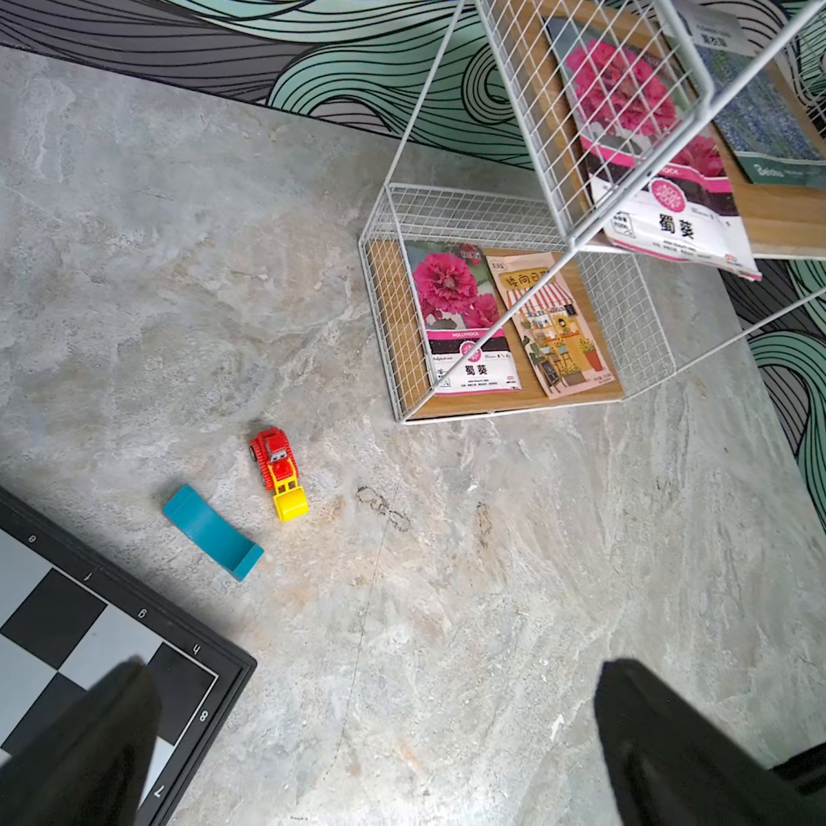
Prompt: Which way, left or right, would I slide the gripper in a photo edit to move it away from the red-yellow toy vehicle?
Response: right

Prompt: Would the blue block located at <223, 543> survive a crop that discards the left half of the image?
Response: no

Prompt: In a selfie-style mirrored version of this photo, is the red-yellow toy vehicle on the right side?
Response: yes

